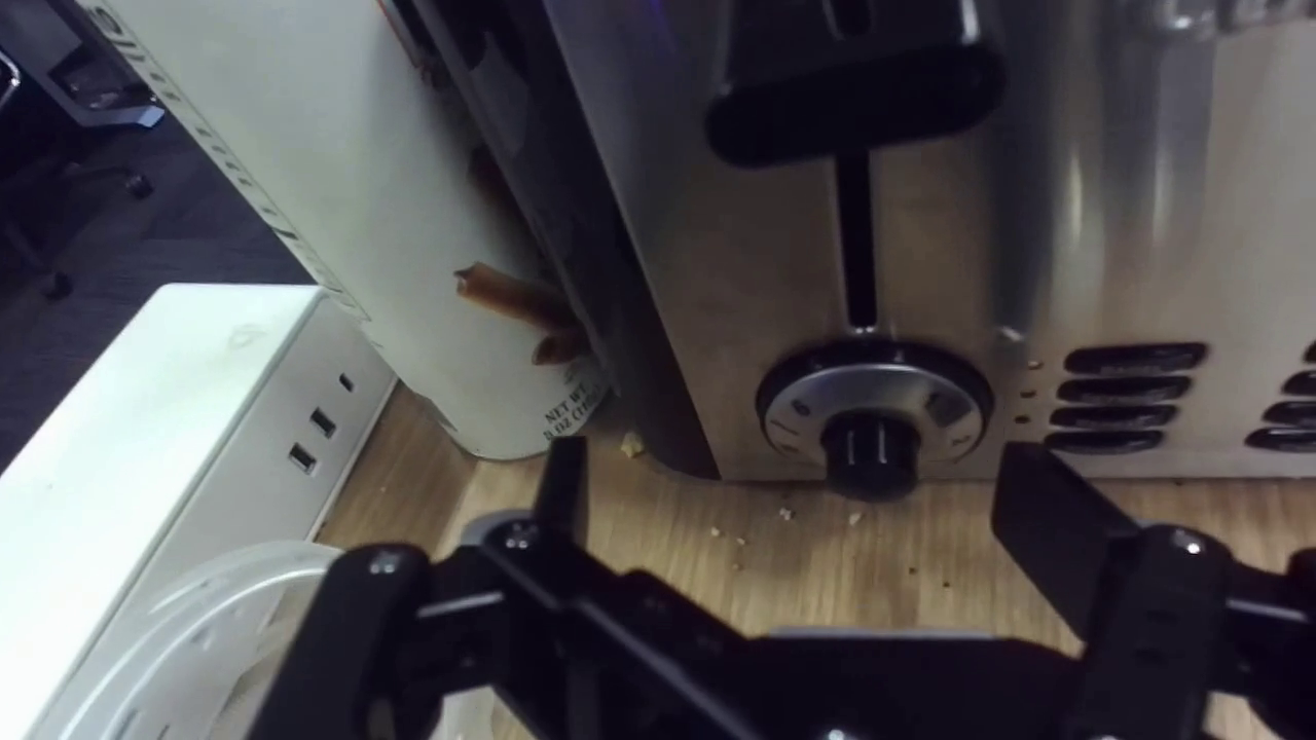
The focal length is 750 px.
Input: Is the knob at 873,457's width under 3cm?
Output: yes
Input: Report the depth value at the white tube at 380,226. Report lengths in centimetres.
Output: 17.2
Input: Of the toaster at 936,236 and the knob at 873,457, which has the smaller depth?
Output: toaster
